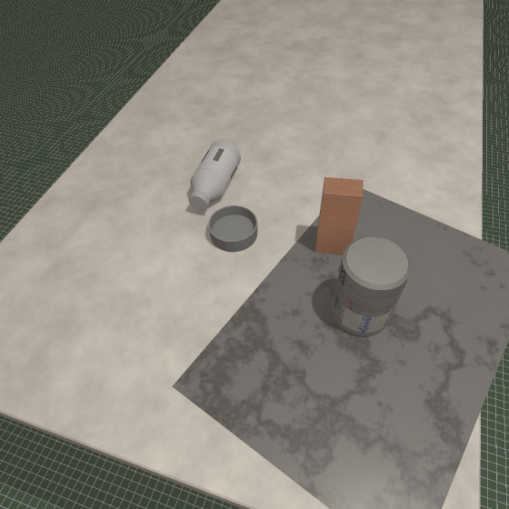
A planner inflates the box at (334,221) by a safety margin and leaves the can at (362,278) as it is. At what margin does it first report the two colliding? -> 2.1 inches
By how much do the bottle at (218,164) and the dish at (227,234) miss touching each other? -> 0.6 inches
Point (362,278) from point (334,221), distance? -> 5.0 inches
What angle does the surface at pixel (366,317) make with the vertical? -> 0 deg
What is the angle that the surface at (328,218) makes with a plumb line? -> 0 deg
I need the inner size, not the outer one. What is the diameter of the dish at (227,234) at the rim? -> 2.7 inches
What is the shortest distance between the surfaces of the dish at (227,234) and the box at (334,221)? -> 3.4 inches
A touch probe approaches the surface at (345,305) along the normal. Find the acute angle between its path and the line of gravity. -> 90 deg
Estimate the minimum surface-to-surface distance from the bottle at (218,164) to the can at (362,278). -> 9.2 inches
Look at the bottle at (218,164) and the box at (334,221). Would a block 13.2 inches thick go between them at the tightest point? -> No
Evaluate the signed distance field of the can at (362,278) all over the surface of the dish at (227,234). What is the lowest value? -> 5.7 inches
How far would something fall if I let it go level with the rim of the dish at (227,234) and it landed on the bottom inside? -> 0.7 inches
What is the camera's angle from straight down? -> 38 deg
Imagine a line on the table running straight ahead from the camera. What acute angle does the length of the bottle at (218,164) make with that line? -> 20 deg
